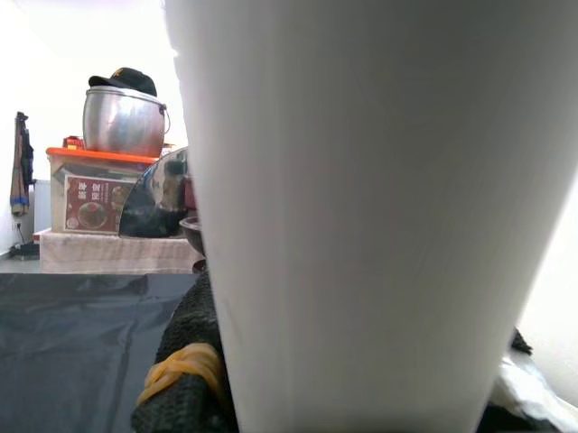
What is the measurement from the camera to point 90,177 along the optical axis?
1.21 meters

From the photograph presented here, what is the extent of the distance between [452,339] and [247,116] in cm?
4.4

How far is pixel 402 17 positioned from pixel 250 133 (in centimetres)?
2.1

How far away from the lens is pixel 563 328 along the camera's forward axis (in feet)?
1.46

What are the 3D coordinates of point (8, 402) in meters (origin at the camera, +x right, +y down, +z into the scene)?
(-0.284, 0.192, 0.366)

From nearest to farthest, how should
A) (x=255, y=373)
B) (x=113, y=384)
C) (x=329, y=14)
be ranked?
(x=329, y=14)
(x=255, y=373)
(x=113, y=384)

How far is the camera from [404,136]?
43 mm

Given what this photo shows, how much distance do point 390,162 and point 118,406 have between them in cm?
43.3

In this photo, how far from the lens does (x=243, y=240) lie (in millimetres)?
53

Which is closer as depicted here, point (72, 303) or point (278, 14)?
point (278, 14)

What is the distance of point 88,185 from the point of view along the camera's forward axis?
1199mm

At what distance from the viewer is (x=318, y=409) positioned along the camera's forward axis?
0.200 feet

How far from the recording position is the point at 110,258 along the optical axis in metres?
1.22

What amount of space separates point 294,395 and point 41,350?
0.54 metres

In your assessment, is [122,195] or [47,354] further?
[122,195]

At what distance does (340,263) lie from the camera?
49 millimetres

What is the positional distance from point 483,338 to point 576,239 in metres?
0.50

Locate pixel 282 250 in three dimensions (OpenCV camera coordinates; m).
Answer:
(-0.001, 0.005, 0.051)

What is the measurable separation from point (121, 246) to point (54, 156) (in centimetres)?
36.3

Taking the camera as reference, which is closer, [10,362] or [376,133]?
[376,133]

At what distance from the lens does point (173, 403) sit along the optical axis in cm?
6.4

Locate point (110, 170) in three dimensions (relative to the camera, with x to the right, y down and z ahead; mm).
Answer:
(-608, -143, 1224)

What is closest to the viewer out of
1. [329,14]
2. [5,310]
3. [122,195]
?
[329,14]
